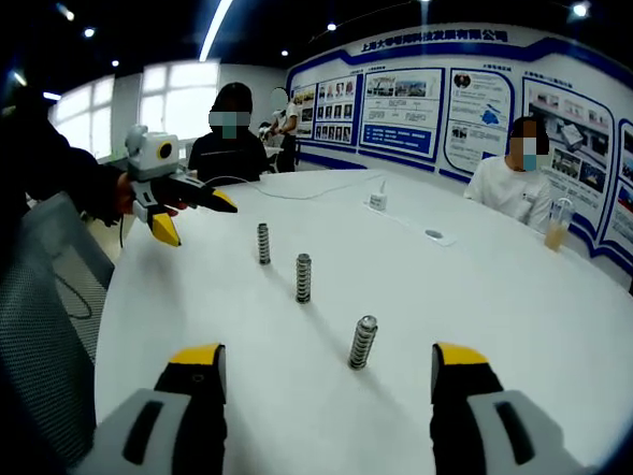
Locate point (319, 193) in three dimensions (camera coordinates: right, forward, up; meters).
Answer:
(0.009, 0.655, 0.127)

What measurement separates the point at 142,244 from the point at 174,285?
17.4 cm

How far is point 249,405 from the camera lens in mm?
132

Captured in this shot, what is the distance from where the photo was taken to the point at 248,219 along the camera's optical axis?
458 millimetres

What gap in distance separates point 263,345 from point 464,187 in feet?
7.271

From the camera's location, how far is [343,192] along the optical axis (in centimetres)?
68.2

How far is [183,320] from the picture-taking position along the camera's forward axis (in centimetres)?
20.2

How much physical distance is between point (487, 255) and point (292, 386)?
0.437 meters

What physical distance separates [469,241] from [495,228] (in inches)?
8.96

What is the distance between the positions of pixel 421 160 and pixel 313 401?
8.042ft

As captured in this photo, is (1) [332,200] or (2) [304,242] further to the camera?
(1) [332,200]

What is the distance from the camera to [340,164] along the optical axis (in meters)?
3.285

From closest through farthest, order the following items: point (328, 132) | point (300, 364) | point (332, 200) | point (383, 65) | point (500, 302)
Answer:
1. point (300, 364)
2. point (500, 302)
3. point (332, 200)
4. point (383, 65)
5. point (328, 132)

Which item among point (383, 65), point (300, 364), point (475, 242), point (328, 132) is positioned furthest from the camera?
point (328, 132)

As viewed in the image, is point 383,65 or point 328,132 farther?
point 328,132

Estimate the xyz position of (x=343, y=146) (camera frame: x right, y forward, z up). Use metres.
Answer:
(0.381, 3.123, 1.334)

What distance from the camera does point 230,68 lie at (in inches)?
134.32

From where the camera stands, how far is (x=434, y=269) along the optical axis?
12.57 inches

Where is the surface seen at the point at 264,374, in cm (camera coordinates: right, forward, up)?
(-4.5, 16.1, -11.4)

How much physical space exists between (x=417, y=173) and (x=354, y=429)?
248.9cm

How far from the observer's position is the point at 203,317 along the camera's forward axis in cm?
21.1

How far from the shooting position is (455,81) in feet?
4.827
